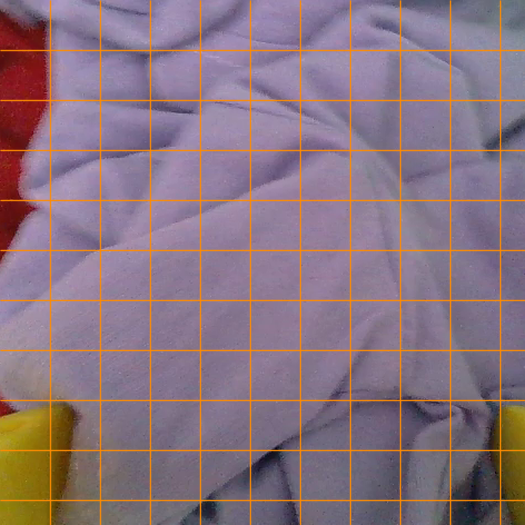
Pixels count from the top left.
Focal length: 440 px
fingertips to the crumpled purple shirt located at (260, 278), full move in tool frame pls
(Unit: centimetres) 0.6 to the left, 3.2 up, 0.8 forward
